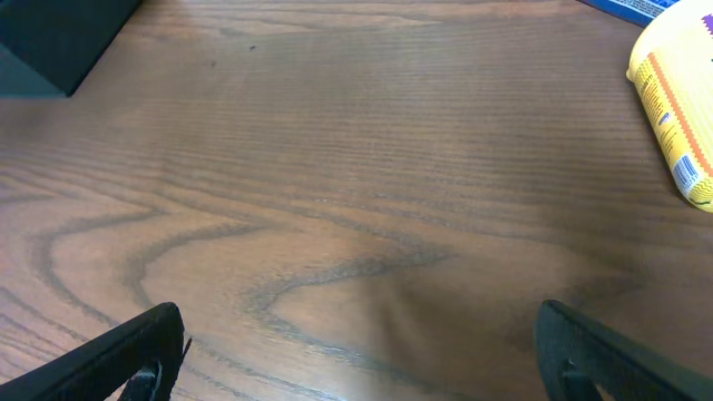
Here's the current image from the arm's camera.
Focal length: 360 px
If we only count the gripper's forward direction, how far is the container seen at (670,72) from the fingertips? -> 0.10 metres
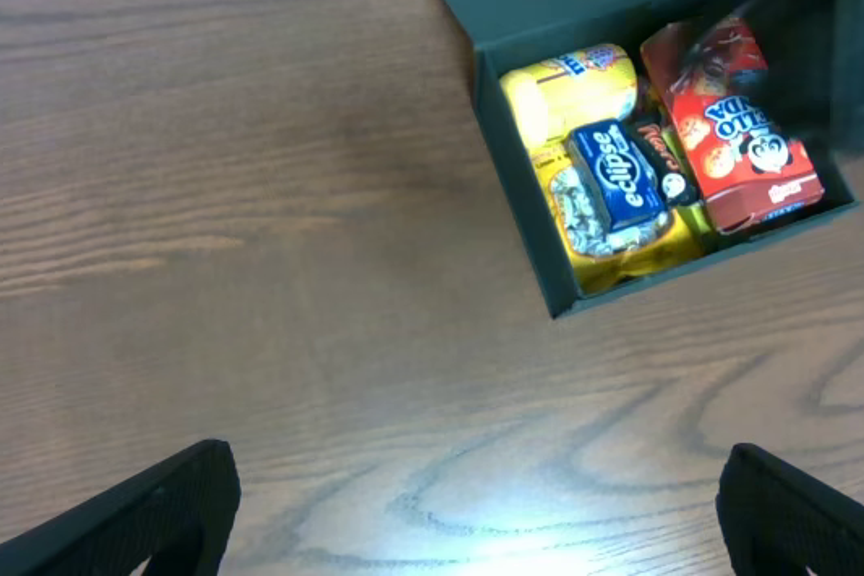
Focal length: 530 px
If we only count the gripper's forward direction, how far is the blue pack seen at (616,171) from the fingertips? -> 0.28 metres
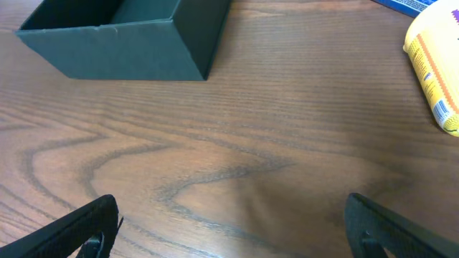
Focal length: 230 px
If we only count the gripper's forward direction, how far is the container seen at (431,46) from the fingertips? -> 0.10 metres
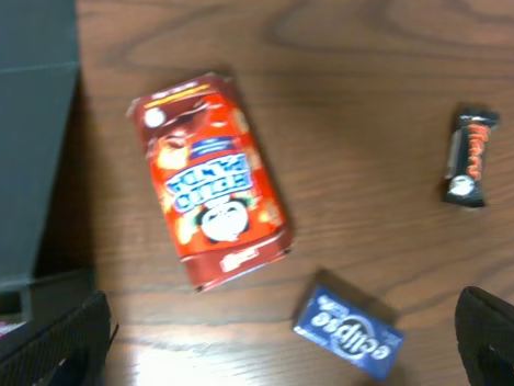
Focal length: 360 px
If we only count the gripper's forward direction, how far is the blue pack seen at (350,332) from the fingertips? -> 0.12 metres
